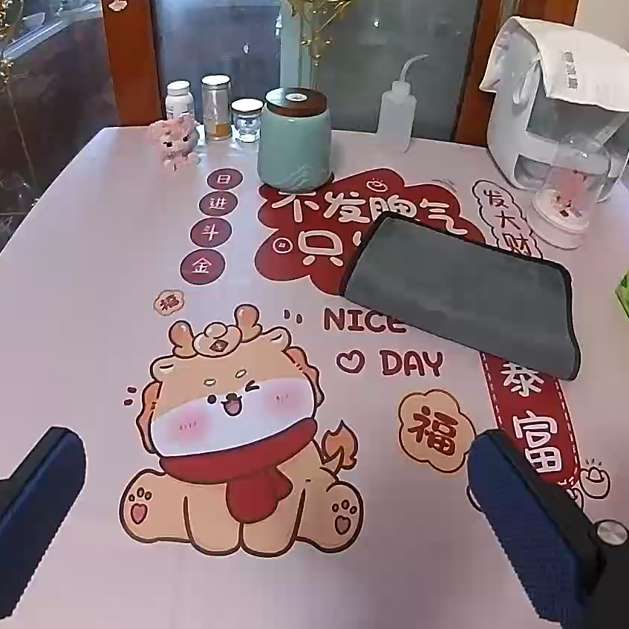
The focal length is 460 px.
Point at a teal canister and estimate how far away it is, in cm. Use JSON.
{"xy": [296, 122], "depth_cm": 59.5}
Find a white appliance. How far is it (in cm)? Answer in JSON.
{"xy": [556, 79], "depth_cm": 53.0}
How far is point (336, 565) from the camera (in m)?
0.329
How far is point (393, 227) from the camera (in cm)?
60.6
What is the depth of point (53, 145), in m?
0.966
